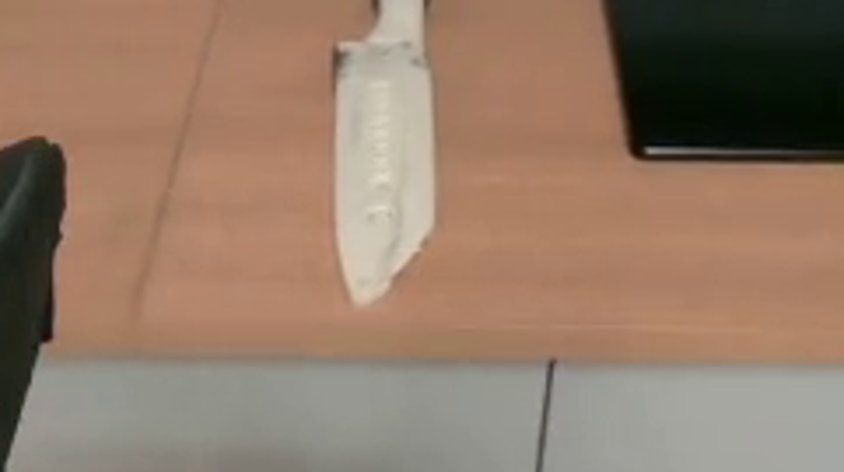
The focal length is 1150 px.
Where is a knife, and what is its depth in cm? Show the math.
Position in the image: (379, 71)
Endpoints: (334, 106), (432, 106)
Apparent span = 432 - 334 = 98 px
Actual span ≈ 4.1 cm
Distance from the camera = focal length * actual span / apparent span = 1150 * 4.1 / 98 = 48.1 cm
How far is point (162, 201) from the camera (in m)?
0.46
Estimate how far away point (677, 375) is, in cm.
43.1
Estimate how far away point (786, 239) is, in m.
0.44
